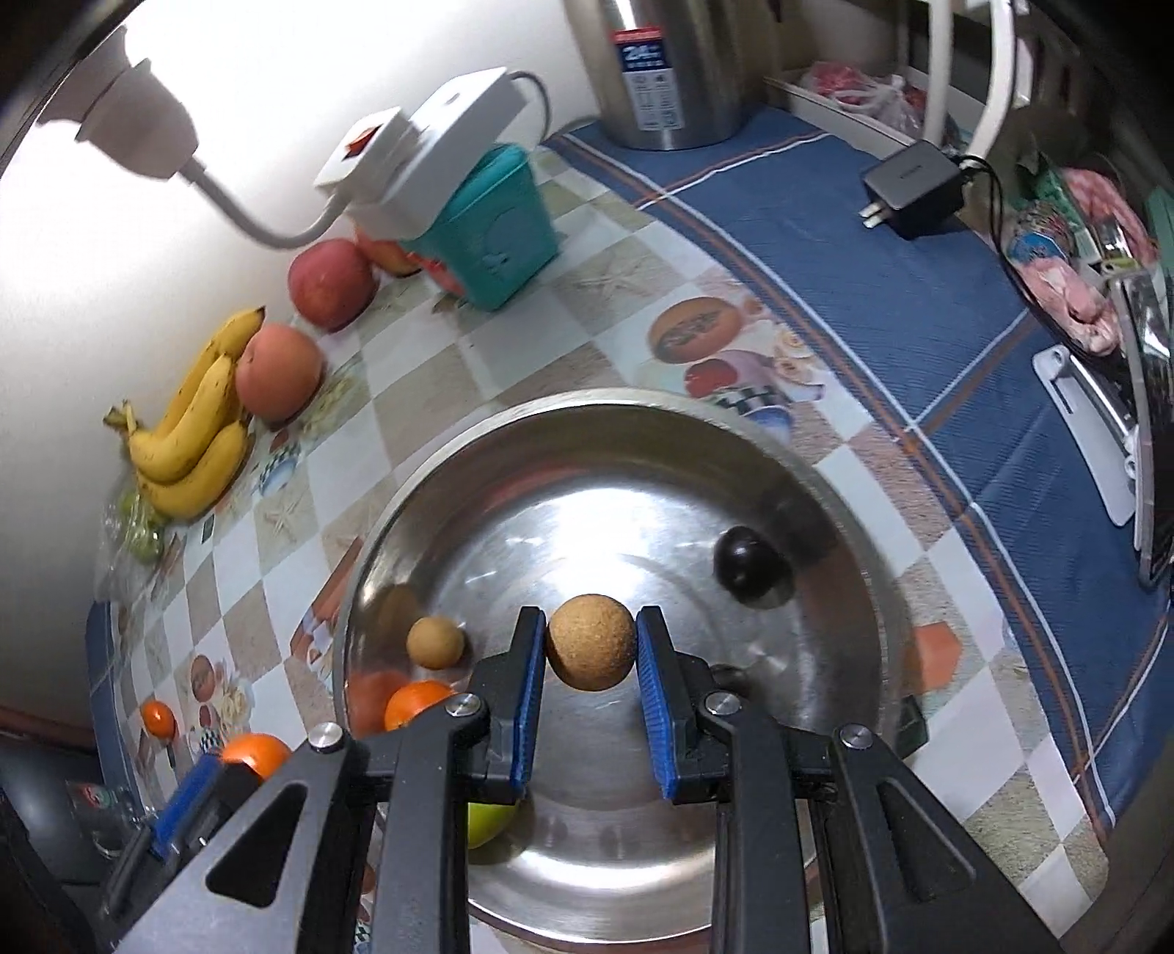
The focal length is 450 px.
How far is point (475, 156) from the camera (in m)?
0.174
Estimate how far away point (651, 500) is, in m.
0.192
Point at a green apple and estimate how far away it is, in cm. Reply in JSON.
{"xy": [486, 820], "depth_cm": 14.4}
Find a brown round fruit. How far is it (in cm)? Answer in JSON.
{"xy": [593, 630], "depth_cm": 11.8}
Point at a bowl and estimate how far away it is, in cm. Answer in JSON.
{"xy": [613, 492], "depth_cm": 19.8}
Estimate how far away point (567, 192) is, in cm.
28.7
